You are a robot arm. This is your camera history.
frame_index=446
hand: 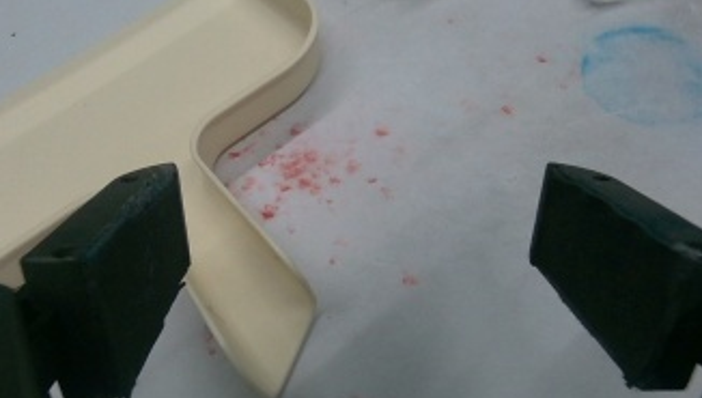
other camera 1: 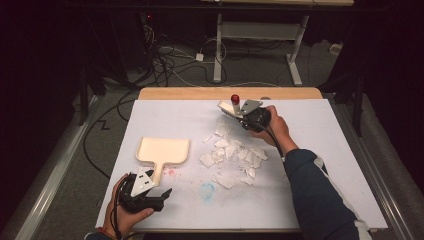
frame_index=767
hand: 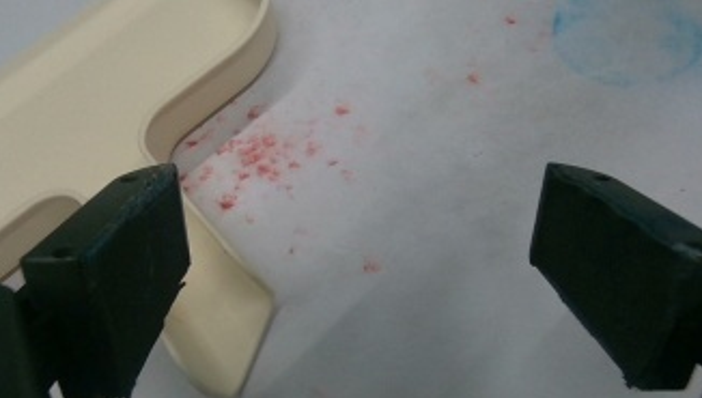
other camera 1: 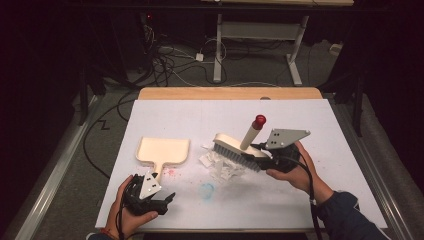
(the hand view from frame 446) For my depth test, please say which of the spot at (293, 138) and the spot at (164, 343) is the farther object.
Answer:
the spot at (293, 138)
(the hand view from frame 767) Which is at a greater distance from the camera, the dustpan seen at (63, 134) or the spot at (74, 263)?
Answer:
The dustpan seen at (63, 134) is further.
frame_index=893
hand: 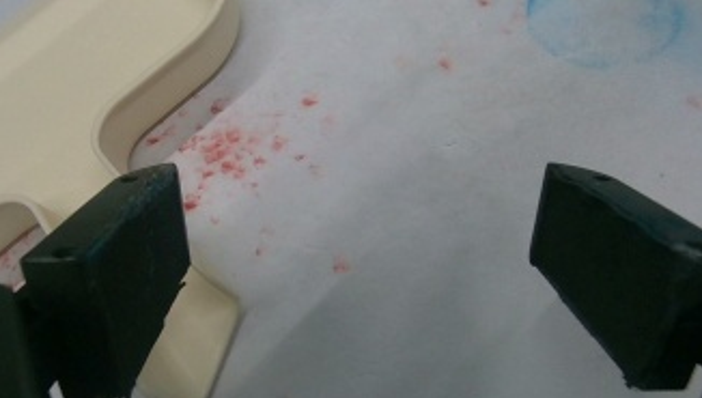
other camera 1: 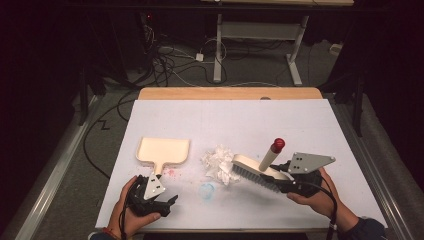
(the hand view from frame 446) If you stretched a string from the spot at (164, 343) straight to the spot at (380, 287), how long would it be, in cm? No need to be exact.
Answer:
About 7 centimeters, straight-line.
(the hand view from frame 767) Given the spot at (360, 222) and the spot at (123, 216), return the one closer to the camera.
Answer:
Going with the spot at (123, 216).
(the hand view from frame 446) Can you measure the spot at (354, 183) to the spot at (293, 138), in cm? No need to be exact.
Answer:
Best guess: 3 centimeters.
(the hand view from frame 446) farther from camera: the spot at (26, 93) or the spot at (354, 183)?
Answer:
The spot at (26, 93) is further.
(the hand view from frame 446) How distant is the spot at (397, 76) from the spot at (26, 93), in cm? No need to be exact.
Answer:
Roughly 16 centimeters in a straight line.
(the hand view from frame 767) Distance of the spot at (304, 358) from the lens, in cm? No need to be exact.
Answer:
Maybe 13 centimeters.
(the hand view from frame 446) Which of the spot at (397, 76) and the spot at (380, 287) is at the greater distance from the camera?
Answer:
It would be the spot at (397, 76).
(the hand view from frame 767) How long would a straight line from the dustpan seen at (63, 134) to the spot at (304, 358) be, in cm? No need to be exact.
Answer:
Just about 13 centimeters.
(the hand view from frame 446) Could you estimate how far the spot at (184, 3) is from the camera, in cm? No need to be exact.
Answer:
Maybe 23 centimeters.
